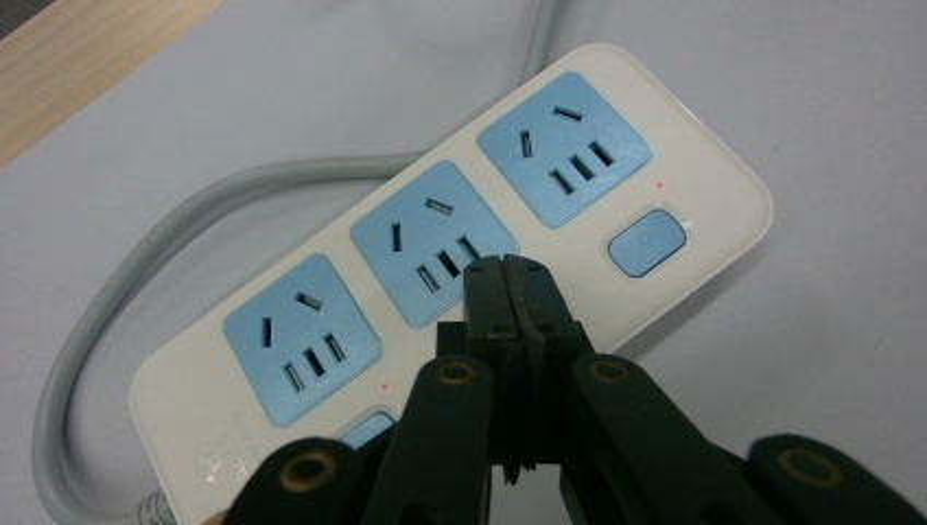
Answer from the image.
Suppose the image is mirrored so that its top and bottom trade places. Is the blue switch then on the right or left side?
right

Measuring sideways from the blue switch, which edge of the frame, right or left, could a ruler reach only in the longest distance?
left

